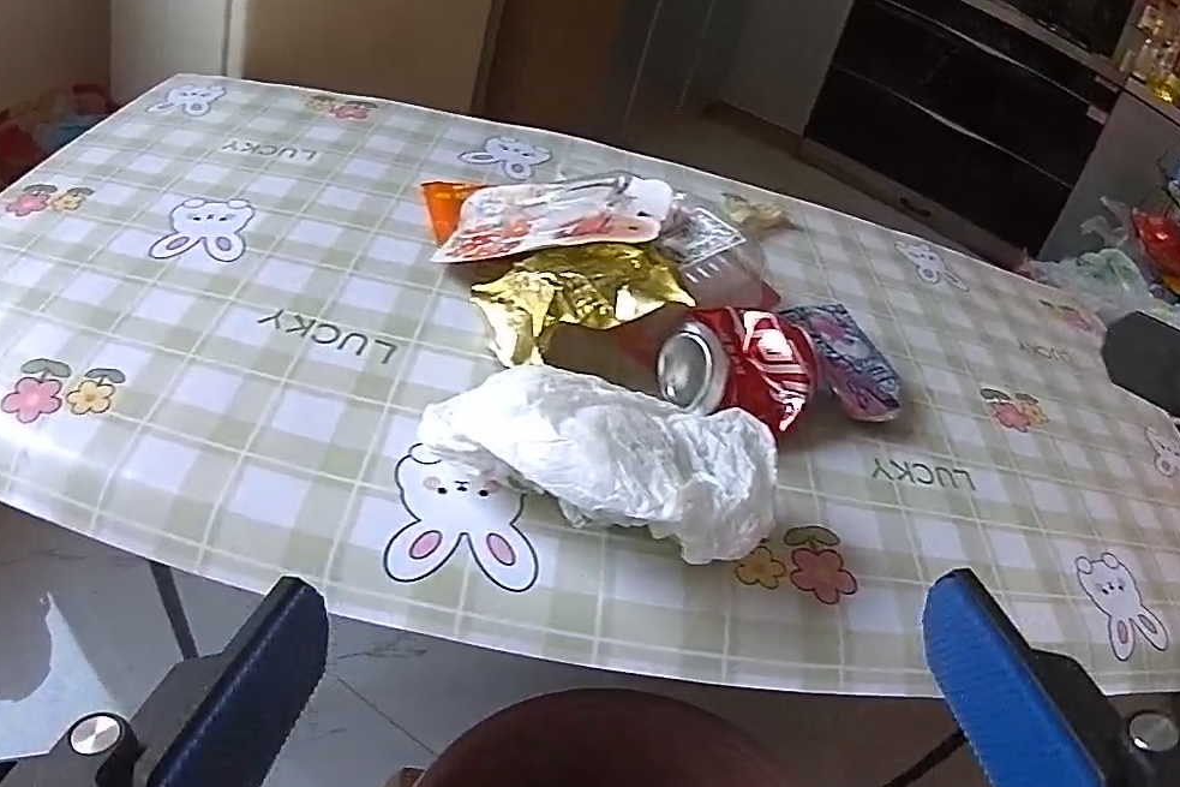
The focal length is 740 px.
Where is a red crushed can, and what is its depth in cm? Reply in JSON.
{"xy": [716, 377], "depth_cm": 43.5}
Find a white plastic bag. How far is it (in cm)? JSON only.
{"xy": [615, 454], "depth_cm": 32.7}
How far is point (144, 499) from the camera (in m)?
0.32
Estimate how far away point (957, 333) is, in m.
0.68
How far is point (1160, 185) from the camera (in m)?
1.82
